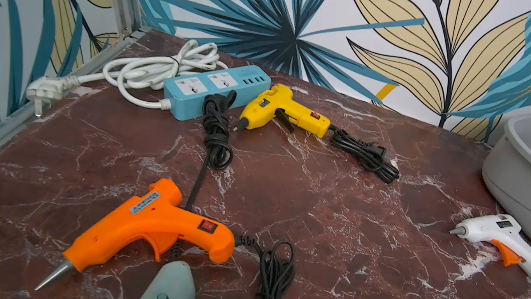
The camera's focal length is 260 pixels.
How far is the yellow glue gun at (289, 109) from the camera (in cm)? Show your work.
Real span ≈ 11.4 cm
Edge pixels: (248, 104), (321, 114)
Span in the image = sqrt((321 - 248)^2 + (114 - 104)^2) = 74 px
Depth = focal length * real span / span in the image = 260 * 11.4 / 74 = 40.1 cm
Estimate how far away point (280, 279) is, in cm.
24.0
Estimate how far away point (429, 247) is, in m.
0.335
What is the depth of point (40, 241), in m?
0.226
